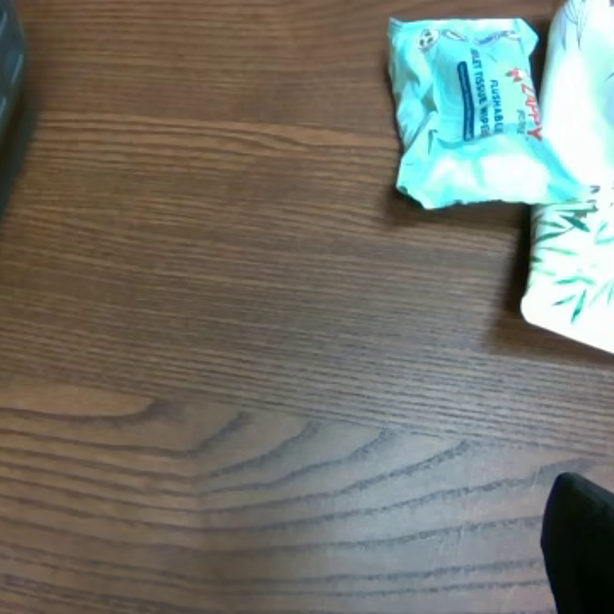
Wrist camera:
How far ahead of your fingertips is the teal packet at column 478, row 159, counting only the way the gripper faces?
0.183 m
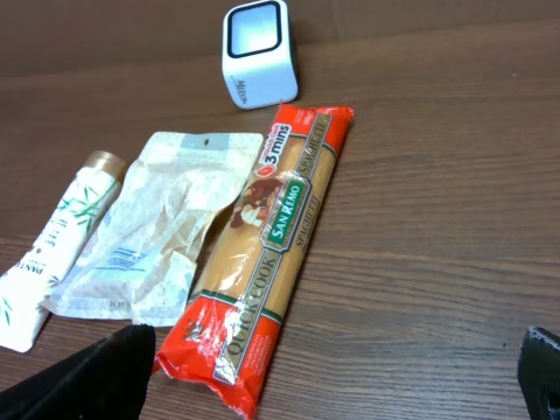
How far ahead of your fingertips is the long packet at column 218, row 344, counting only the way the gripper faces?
0.128 m
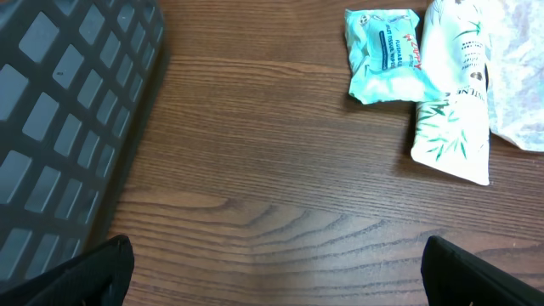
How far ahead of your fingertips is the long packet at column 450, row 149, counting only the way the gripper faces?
0.134 m
